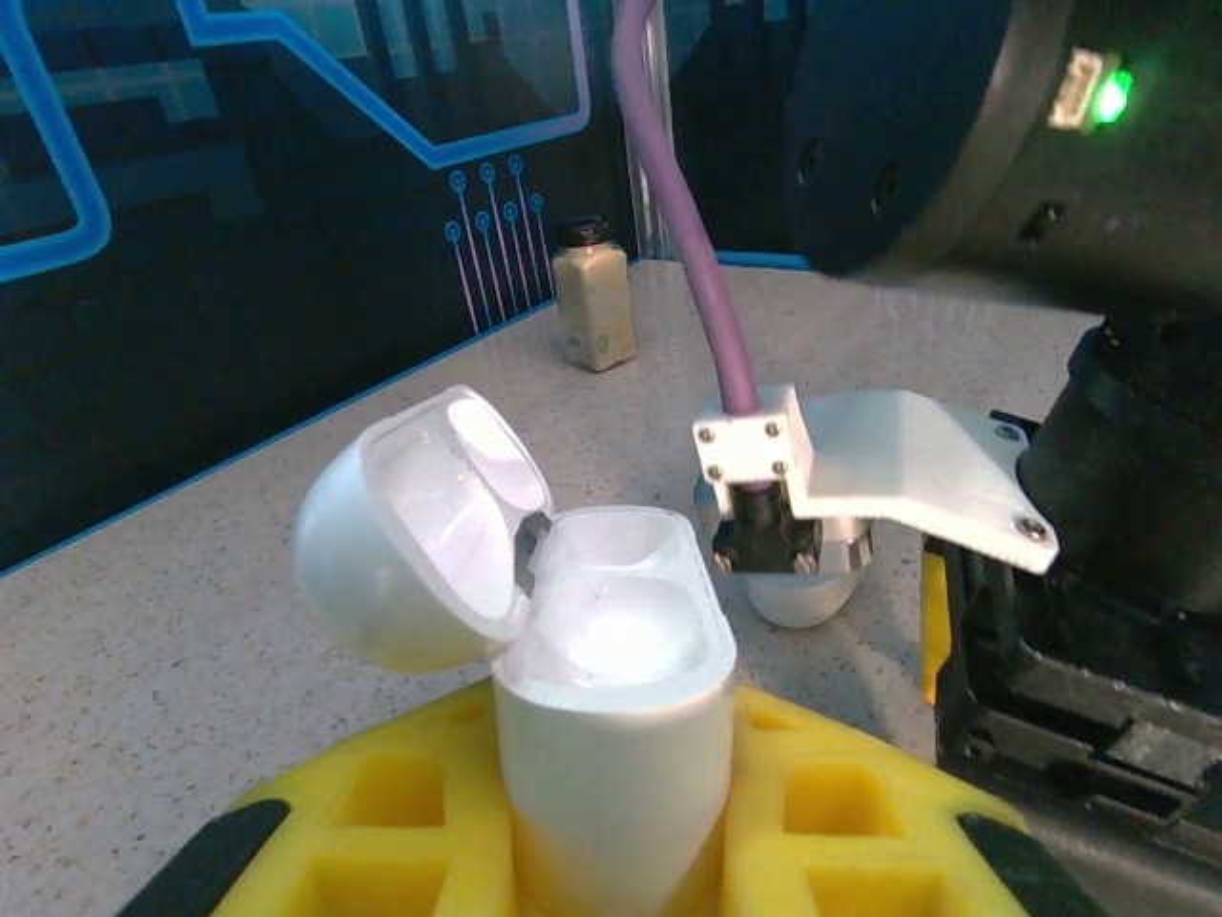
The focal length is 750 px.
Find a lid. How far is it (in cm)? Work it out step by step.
Location: (422, 524)
Endpoints: (371, 429), (483, 654)
Apparent size = √((483 - 371)² + (654 - 429)²) = 251 px
Real size ≈ 2.1 cm
Depth = focal length × real size / apparent size = 750 × 2.1 / 251 = 6.3 cm
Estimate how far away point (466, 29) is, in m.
0.625
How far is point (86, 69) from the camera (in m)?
0.426
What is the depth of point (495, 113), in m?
0.667
